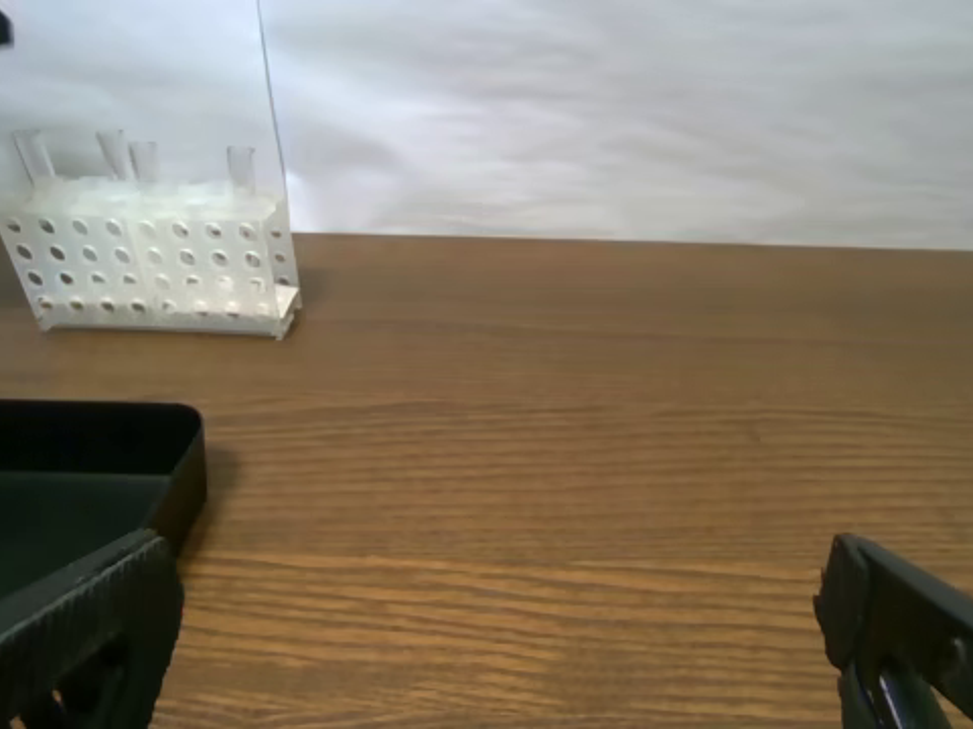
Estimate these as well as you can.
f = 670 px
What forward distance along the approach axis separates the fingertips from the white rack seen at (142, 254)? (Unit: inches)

approximately 13.8 inches

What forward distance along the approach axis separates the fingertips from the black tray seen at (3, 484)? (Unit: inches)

approximately 7.6 inches

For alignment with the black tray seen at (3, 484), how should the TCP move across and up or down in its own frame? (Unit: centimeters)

25.8 centimeters to the left, 13.9 centimeters down

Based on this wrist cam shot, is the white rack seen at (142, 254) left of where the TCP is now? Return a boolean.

true

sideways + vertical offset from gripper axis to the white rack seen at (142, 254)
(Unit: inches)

9.7 inches to the left, 2.7 inches down

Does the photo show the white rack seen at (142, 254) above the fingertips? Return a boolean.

true

